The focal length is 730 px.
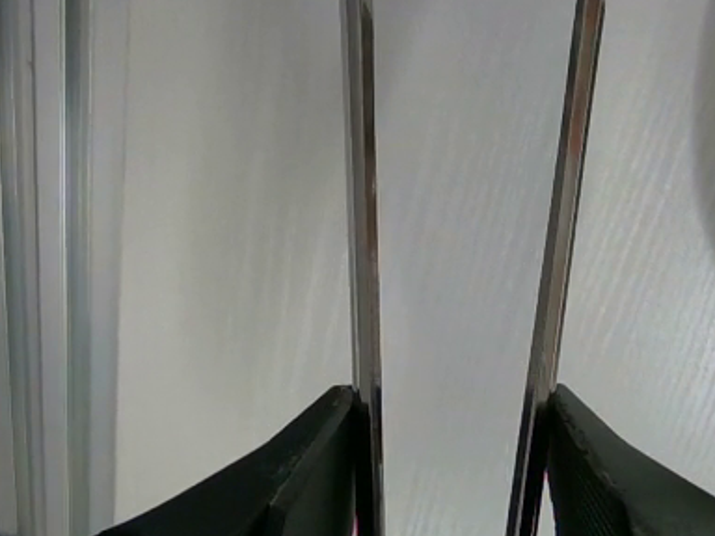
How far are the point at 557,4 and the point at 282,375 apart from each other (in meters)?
0.142

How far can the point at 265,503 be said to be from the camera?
3.43 inches

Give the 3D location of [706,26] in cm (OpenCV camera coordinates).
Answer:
(9.2, -6.4, 18.5)

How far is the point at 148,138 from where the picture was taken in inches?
8.73

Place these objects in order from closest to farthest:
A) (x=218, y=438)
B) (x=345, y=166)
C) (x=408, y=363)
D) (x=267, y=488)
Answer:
1. (x=267, y=488)
2. (x=345, y=166)
3. (x=408, y=363)
4. (x=218, y=438)

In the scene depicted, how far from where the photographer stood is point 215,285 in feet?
0.776

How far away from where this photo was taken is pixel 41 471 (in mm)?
294

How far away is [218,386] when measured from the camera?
0.826 ft

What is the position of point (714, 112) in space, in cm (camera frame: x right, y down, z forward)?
(9.8, -4.3, 19.3)

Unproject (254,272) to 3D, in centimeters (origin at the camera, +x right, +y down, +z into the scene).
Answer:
(-3.2, 0.2, 23.3)

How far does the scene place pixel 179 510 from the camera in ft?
0.282

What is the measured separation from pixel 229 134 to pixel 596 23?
0.107m

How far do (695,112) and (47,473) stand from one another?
0.265 metres

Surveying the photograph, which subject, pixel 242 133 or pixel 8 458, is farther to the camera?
pixel 8 458

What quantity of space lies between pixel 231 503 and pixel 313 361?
154 mm

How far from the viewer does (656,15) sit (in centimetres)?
18.6

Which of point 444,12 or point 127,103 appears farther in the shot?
point 127,103

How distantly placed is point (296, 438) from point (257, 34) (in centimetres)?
13.0

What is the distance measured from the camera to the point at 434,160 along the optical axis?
210mm

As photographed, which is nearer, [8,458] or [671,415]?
[671,415]

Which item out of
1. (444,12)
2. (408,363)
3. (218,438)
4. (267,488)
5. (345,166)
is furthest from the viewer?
(218,438)

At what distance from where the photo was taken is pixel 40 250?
0.255 meters

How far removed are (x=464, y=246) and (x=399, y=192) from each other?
0.025 m
